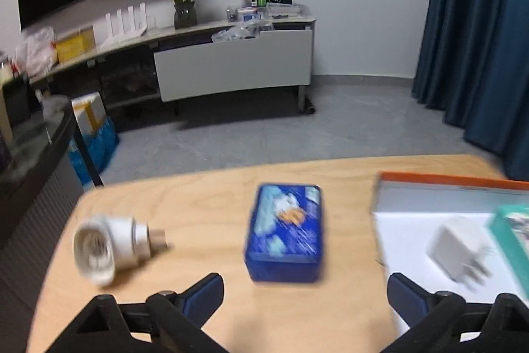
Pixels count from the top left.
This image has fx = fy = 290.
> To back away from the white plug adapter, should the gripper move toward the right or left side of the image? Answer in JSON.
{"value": "right"}
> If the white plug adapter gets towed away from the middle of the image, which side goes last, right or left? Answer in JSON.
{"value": "right"}
